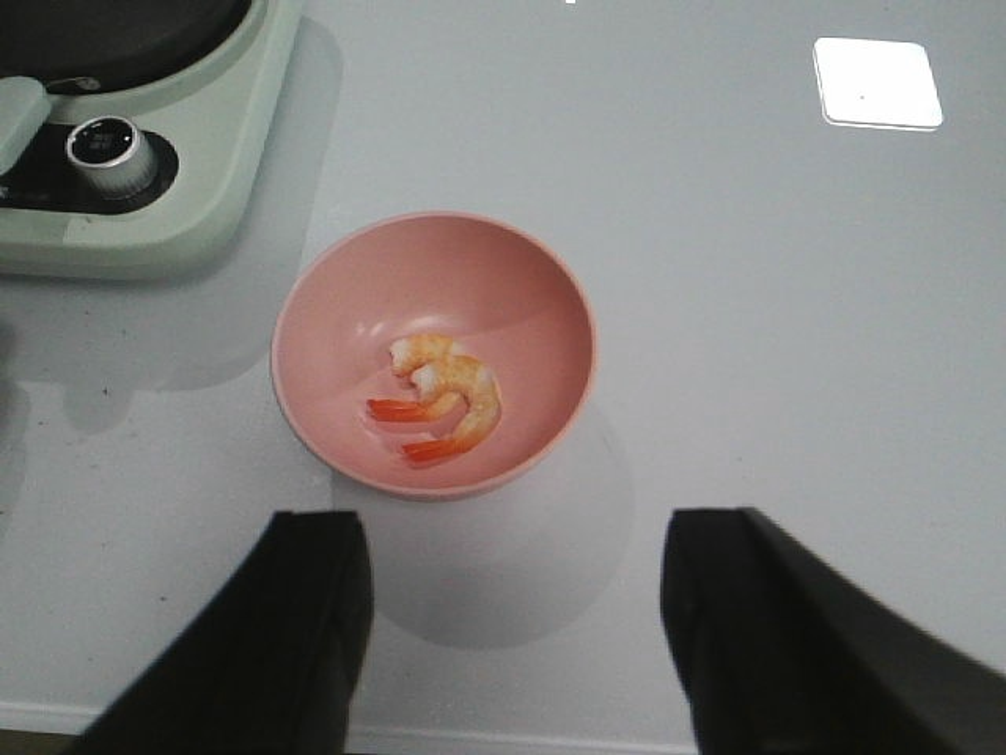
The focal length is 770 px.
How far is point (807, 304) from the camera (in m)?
0.406
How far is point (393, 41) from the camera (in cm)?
49.1
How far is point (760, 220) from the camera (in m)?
0.431
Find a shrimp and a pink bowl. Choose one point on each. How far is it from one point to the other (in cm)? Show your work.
Shrimp: at (462, 376), depth: about 35.9 cm
Pink bowl: at (469, 279), depth: about 36.9 cm
Difference across the image: about 4.6 cm
Depth difference = 36.9 - 35.9 = 1.0 cm
Distance = sqrt(difference across the image^2 + depth difference^2) = sqrt(4.6^2 + 1.0^2) = 4.7 cm
